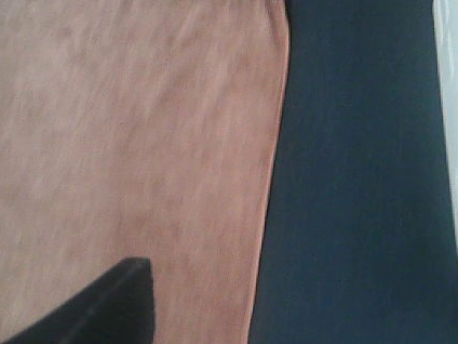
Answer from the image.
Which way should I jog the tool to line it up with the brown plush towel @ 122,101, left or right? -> left
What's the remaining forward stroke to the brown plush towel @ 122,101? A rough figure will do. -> roughly 10 inches
